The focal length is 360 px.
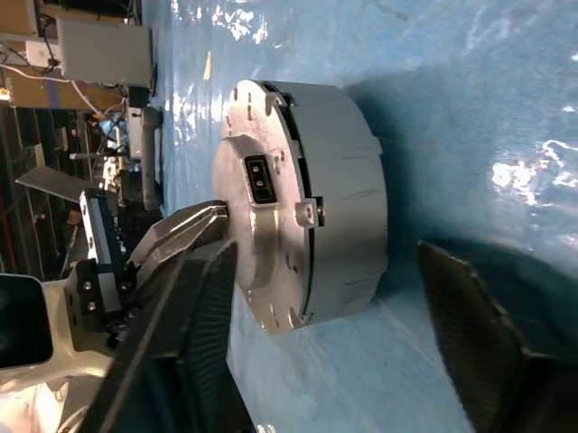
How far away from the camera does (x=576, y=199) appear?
69 mm

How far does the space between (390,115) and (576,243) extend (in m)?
0.062

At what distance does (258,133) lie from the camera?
113 millimetres

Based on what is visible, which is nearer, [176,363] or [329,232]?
[176,363]

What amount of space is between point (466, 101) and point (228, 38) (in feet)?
0.714

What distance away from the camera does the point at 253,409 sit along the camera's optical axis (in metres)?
0.280

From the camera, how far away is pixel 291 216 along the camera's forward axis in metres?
0.098

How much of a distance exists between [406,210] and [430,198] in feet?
0.034

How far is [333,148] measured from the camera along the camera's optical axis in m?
0.098

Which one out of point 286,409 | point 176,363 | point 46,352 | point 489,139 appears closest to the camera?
point 176,363

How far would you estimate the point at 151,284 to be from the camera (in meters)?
0.156

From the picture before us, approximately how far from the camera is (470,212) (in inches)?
3.50

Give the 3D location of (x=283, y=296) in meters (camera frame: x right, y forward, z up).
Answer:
(0.000, 0.113, -0.025)

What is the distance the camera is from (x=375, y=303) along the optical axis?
0.127 m

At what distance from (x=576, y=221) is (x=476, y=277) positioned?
0.021m

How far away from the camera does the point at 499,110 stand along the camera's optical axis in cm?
8.0

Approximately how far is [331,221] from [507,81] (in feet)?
0.167

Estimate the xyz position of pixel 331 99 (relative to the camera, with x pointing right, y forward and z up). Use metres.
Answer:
(0.014, 0.108, 0.036)

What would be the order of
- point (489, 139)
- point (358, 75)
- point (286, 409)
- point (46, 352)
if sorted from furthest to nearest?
1. point (286, 409)
2. point (46, 352)
3. point (358, 75)
4. point (489, 139)

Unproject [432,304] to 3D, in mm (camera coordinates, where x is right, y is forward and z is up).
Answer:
(38, 92, -22)

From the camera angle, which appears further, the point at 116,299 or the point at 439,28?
the point at 116,299

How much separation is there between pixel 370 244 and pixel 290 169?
0.031m

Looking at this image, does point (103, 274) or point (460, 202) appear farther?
point (103, 274)
